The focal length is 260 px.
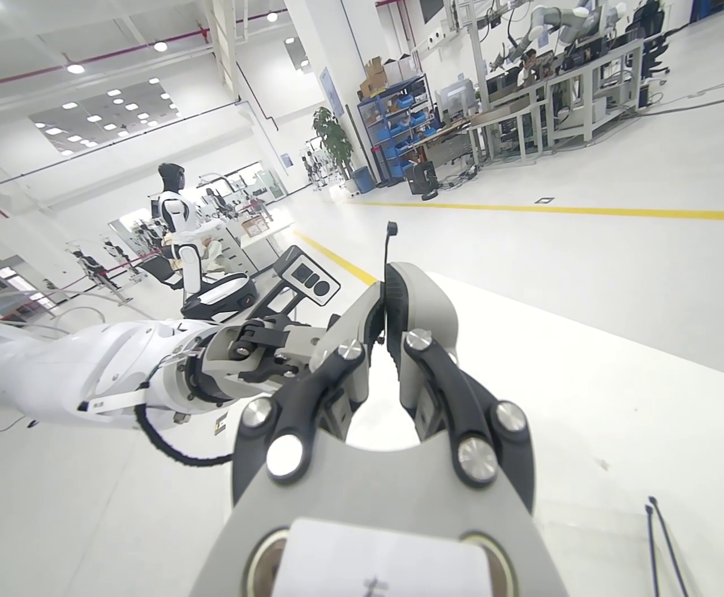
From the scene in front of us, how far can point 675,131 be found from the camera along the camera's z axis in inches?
94.74

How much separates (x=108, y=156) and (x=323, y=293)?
7126 millimetres

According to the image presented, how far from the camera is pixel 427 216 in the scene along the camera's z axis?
2.986m

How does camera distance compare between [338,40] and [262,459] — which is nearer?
[262,459]

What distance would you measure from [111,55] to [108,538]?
6878 mm

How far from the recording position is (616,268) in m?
1.352

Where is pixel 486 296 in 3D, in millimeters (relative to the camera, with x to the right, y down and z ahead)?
(227, 38, 557)

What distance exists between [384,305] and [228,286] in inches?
119.75

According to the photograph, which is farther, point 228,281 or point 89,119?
point 89,119

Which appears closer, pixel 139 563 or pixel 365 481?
pixel 365 481

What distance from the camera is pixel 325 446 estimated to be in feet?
0.200

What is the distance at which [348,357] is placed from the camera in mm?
84

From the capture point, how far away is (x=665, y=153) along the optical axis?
213.9 centimetres

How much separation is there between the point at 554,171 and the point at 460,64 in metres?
2.783

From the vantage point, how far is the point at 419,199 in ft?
11.930

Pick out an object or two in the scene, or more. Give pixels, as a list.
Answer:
- zip tie (391, 228)

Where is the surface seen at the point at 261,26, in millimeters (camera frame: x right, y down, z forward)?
(-2529, -5210, 5188)

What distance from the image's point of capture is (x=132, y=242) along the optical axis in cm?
507.0
